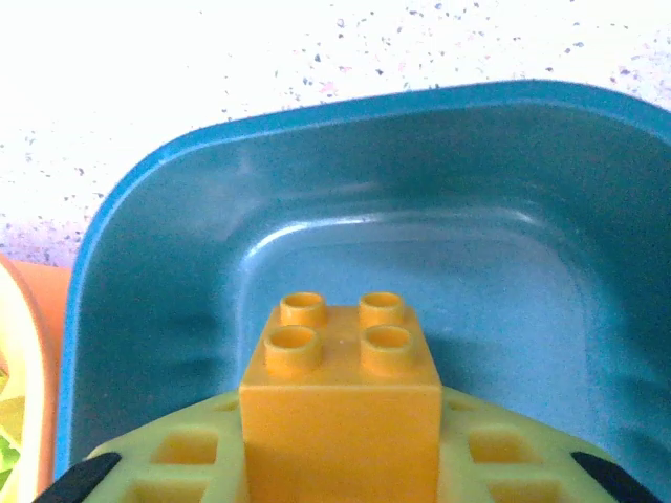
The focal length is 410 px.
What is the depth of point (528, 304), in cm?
13.6
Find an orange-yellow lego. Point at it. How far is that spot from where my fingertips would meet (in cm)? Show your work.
Where the fingertips would meet: pixel (343, 408), depth ≈ 9.3 cm
Orange-yellow lego: pixel (342, 403), depth ≈ 6.4 cm
Forward = object depth - fingertip depth = 6.4 - 9.3 = -2.9 cm
Right of the fingertips ≈ -0.1 cm
Down from the fingertips ≈ -1.1 cm
Straight-line distance = √(forward² + right² + down²) = √((-2.9)² + (-0.1)² + (-1.1)²) = 3.1 cm
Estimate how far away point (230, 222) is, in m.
0.14
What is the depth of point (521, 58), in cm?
14.9
